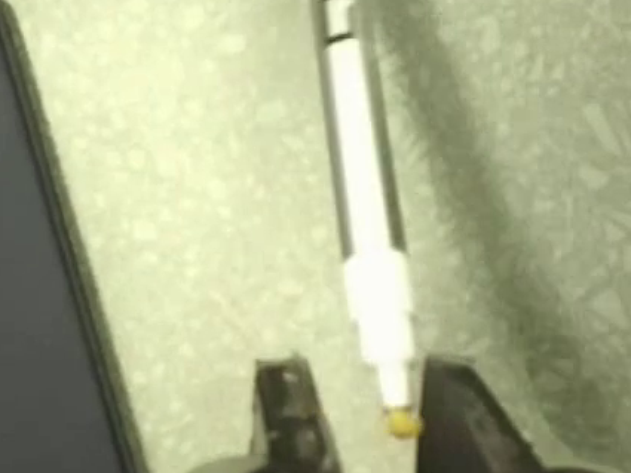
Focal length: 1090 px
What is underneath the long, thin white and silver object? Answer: It is on a pale, speckled surface.
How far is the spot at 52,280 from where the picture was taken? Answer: 238 mm
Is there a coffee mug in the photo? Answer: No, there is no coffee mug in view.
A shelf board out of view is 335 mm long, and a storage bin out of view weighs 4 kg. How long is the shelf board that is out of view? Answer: The shelf board is 335 mm long.
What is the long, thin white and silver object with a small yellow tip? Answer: A pen or similar stylus
